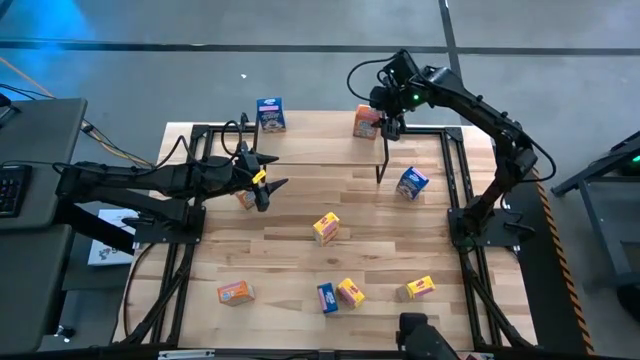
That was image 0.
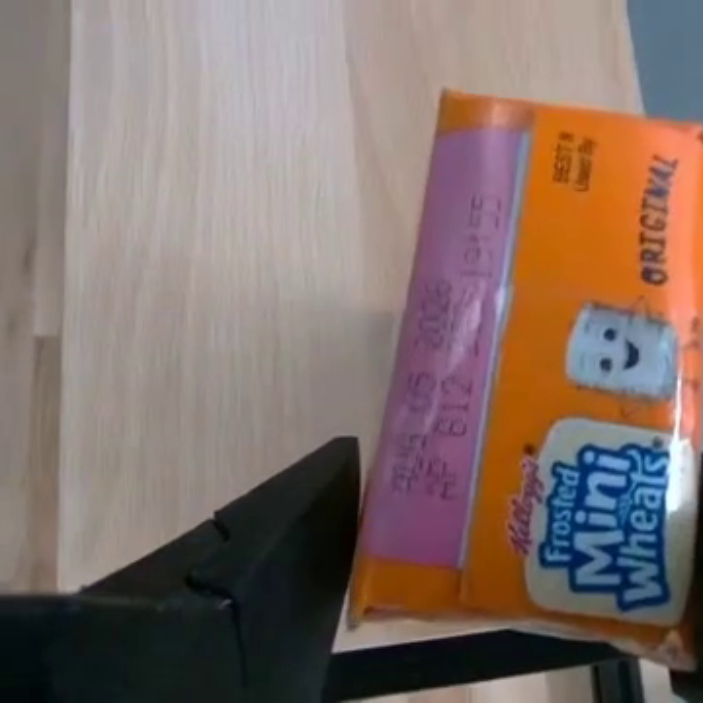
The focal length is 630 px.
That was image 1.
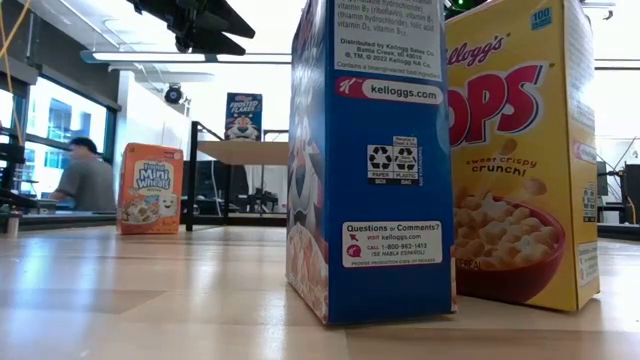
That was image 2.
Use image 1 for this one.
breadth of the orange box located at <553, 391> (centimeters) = 4
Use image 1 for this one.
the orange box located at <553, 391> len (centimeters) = 7
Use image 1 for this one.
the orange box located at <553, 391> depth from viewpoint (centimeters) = 8
